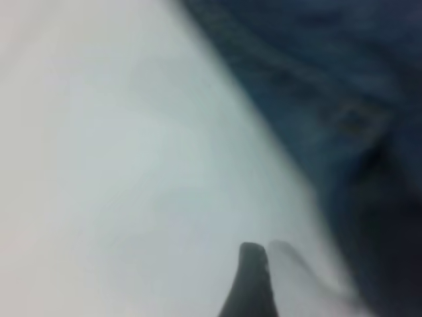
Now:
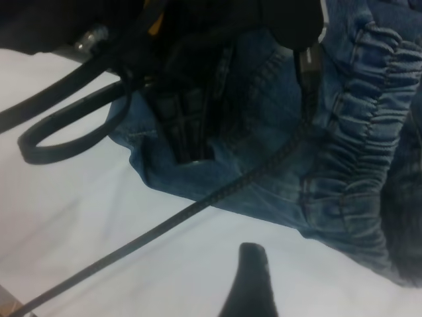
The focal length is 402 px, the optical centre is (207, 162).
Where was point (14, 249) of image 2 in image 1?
out of view
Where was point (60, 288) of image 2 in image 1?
out of view
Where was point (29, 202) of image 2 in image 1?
out of view
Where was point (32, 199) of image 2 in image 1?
out of view
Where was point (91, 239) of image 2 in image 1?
out of view
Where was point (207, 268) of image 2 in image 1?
out of view
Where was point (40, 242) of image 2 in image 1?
out of view
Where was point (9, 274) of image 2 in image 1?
out of view
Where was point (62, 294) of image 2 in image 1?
out of view
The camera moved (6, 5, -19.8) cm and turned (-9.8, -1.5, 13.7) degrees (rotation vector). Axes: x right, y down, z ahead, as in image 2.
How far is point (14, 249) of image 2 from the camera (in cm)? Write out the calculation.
Same point in image 1: out of view, so can't triangulate
Depth ~ 44.2 cm
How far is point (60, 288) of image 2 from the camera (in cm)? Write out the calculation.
Same point in image 1: out of view, so can't triangulate
Depth ~ 41.9 cm
